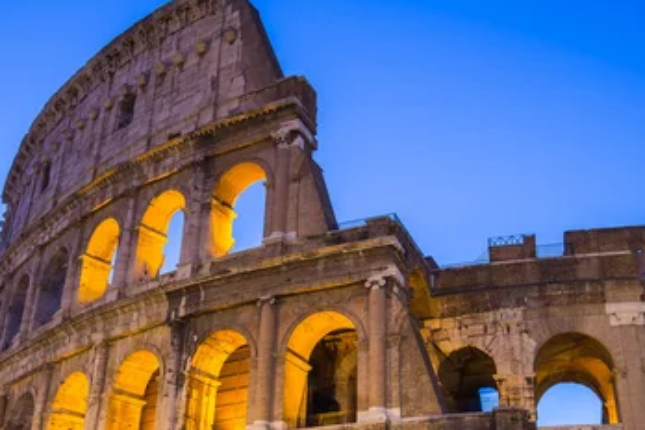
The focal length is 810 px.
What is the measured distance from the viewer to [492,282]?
1654 centimetres

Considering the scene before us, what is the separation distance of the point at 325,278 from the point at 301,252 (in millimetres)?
681

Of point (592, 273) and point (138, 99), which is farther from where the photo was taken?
point (138, 99)

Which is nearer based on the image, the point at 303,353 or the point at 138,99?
the point at 303,353

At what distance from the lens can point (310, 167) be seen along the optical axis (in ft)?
52.6

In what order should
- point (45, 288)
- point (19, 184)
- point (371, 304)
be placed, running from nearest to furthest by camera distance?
point (371, 304), point (45, 288), point (19, 184)

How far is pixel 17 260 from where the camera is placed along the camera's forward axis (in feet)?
72.7

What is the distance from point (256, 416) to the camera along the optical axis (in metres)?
13.6

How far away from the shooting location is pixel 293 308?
14.3 metres

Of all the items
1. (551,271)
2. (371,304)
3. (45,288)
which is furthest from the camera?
(45,288)

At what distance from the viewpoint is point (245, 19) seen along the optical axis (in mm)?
19036

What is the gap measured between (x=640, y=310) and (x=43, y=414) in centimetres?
1235

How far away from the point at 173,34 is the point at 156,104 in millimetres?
2150

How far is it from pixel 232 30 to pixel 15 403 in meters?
9.82

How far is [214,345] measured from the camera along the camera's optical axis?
15.3m

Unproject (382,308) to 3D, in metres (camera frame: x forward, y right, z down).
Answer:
(13.53, 1.01, 1.57)

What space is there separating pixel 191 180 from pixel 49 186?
7232 millimetres

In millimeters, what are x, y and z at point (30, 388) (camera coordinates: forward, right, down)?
(18146, -6401, 3822)

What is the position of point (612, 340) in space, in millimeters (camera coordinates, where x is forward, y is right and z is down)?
(15281, 5607, 2417)

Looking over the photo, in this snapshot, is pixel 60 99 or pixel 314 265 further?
pixel 60 99

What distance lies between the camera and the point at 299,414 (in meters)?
14.4

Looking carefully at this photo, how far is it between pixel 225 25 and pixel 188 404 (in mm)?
9163

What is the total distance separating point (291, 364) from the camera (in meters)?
14.1
